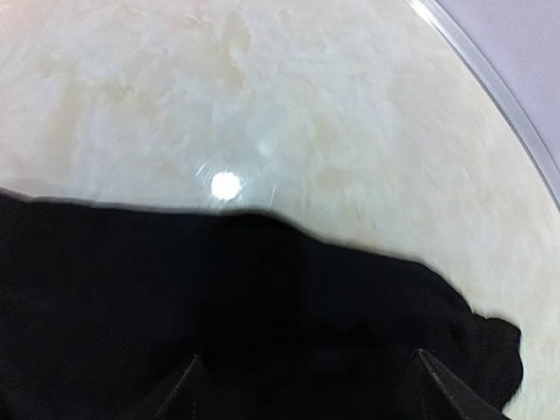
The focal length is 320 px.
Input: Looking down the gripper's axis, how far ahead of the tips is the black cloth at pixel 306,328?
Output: 0.045 meters
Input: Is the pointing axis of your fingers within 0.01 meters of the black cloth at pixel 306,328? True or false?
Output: false
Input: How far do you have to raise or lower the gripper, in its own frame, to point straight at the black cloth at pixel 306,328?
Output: down 0.025 meters
